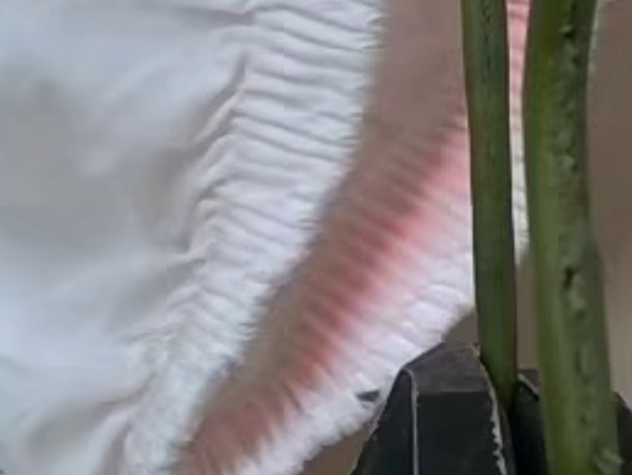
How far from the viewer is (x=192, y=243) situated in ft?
0.476

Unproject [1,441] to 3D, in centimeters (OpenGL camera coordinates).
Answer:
(-4.7, -3.1, -15.1)

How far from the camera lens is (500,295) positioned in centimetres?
8.7

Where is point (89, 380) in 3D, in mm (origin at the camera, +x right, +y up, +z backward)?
(-34, -22, -149)

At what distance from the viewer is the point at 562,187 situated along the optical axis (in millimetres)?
63

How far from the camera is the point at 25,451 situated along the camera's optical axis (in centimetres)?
14.9

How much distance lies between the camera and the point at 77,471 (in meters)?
0.145

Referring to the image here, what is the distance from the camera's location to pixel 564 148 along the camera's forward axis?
0.062m

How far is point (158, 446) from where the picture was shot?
13.8 cm

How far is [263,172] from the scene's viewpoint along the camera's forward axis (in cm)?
13.5

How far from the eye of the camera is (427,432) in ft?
0.233

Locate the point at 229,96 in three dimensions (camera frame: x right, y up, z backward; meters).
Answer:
(-0.012, 0.019, -0.140)
